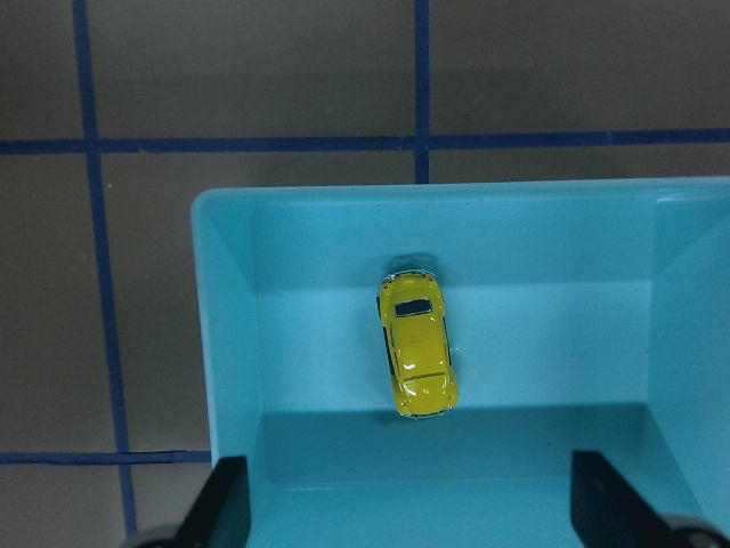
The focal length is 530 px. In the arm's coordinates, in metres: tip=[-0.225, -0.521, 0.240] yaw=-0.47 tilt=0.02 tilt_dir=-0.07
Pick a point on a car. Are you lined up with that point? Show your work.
Car: at (412, 308)
Spot straight below the gripper: (378, 322)
Error right in the picture ~ 0.024 m
Error up in the picture ~ 0.012 m
Picture right, in the arm's axes = (cos(yaw), sin(yaw)) = (cos(-0.47), sin(-0.47)) = (0.892, -0.453)
Picture up, in the arm's axes = (-sin(yaw), cos(yaw)) = (0.453, 0.892)
Move = error right * picture right + error up * picture up = 0.024 * (0.892, -0.453) + 0.012 * (0.453, 0.892) = (0.027, 0.000) m
New position = tip + move = (-0.225, -0.521) + (0.027, 0.000) = (-0.198, -0.521) m
Length of the move = sqrt(0.027**2 + 0.000**2) = 0.027 m
Lined up (within 0.02 m)? 0.027 >= 0.02, so no
